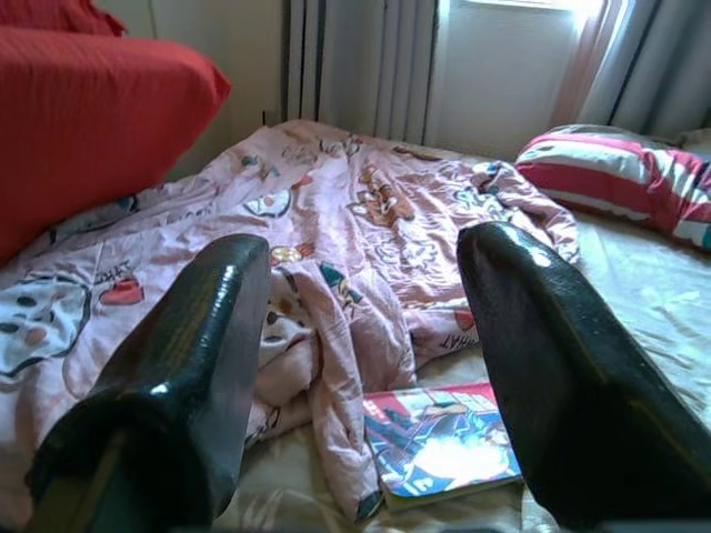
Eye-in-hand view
Find a colourful book. Give the pixel, then the depth in millimeters. -> <440, 444>, 547 millimetres
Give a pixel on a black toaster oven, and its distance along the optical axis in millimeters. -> not in this picture
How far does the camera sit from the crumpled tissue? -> not in view
